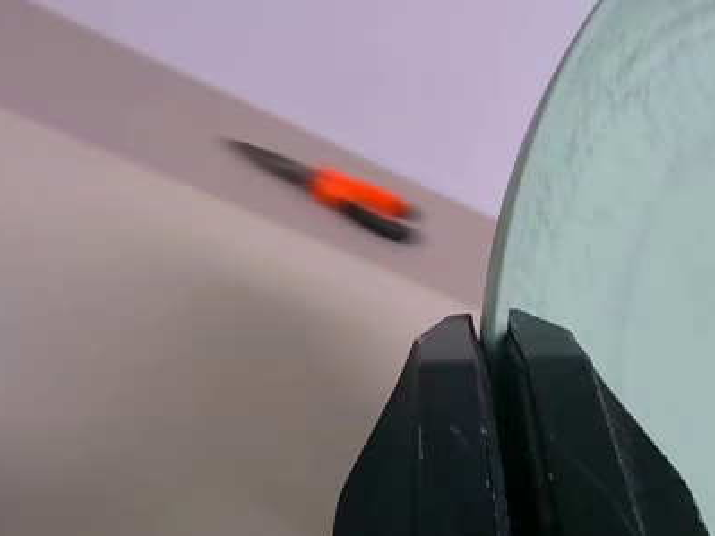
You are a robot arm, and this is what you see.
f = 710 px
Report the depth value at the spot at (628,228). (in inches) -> approx. 4.9 inches
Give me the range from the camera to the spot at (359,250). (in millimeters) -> approx. 502 millimeters
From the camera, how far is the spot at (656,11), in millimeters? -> approx. 122 millimeters
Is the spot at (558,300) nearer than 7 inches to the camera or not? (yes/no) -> yes
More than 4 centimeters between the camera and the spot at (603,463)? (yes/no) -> yes
